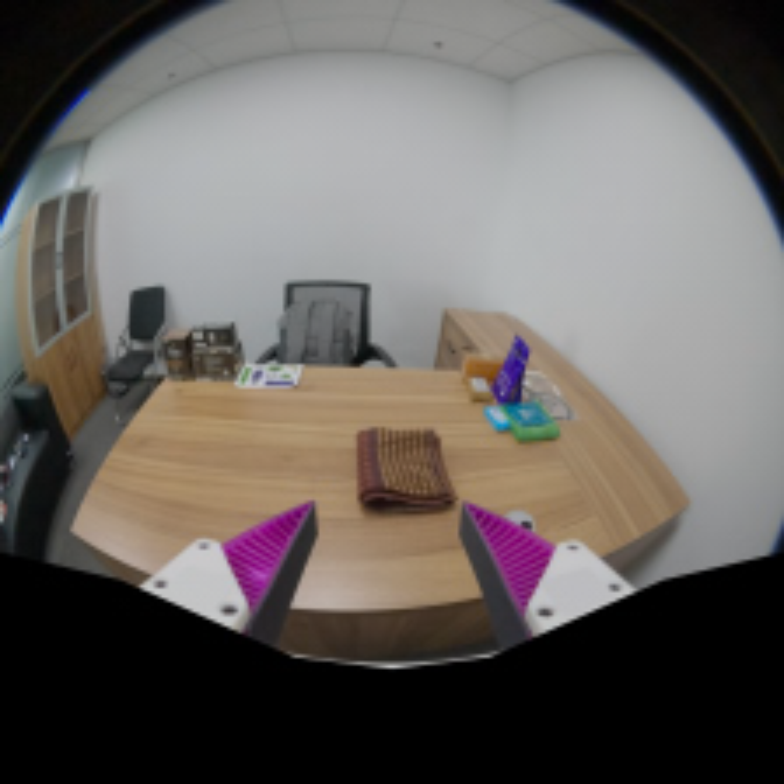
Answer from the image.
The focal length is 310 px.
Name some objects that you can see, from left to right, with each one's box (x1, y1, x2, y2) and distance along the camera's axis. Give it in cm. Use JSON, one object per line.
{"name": "black office chair", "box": [105, 287, 164, 424], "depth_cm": 158.6}
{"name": "brown cardboard box", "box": [164, 329, 192, 382], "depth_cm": 71.9}
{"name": "brown cardboard box", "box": [192, 343, 245, 382], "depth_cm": 78.0}
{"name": "brown cardboard box", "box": [192, 322, 238, 354], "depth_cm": 75.3}
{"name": "white paper booklet", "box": [234, 364, 304, 388], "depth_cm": 85.8}
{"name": "black office chair", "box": [256, 280, 396, 368], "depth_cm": 141.6}
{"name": "gray backpack", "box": [276, 301, 354, 364], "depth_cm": 128.1}
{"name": "brown folded cloth", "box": [357, 427, 455, 511], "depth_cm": 55.6}
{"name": "wooden cabinet", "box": [434, 312, 480, 371], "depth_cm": 151.0}
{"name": "brown cardboard box", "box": [462, 354, 504, 402], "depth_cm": 94.4}
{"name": "blue packet", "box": [483, 406, 511, 430], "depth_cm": 78.1}
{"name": "purple snack bag", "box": [494, 336, 528, 402], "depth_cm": 84.1}
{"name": "green plastic packet", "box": [504, 402, 560, 441], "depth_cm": 75.1}

